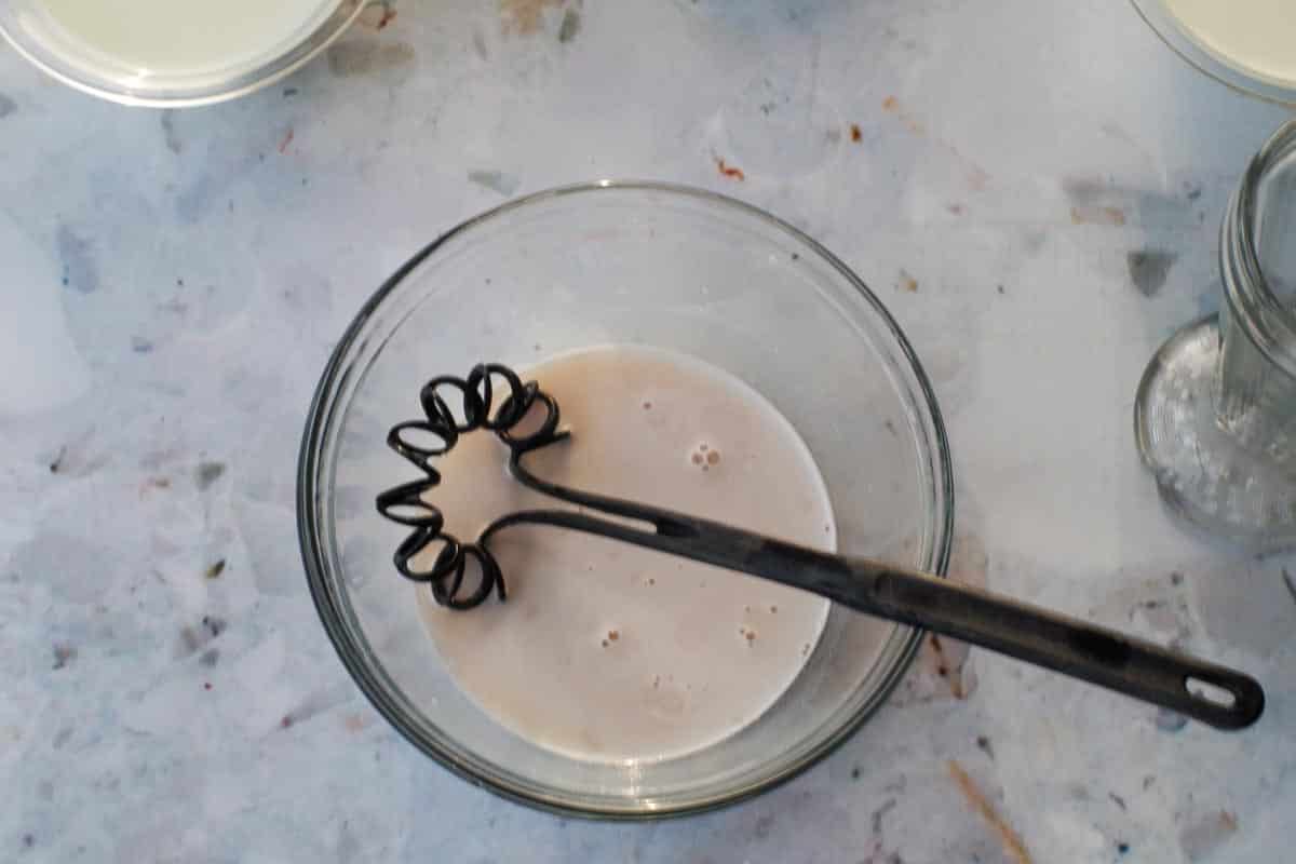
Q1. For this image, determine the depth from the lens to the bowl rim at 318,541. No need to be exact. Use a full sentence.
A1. The camera is separated from the bowl rim at 318,541 by 576 millimetres.

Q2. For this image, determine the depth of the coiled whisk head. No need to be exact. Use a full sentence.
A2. The camera is separated from the coiled whisk head by 606 millimetres.

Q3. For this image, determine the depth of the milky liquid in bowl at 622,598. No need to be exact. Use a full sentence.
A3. The camera is separated from the milky liquid in bowl at 622,598 by 591 millimetres.

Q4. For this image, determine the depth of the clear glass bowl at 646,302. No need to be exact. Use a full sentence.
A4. The camera is separated from the clear glass bowl at 646,302 by 627 millimetres.

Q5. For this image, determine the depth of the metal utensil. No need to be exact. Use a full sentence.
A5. The camera is separated from the metal utensil by 514 millimetres.

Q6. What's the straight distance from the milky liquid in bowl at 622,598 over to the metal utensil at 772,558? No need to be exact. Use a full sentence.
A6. A string stretched from the milky liquid in bowl at 622,598 to the metal utensil at 772,558 would measure 90 millimetres.

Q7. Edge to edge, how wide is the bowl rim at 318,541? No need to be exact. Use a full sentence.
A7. The physical width of the bowl rim at 318,541 comes out to 196 millimetres.

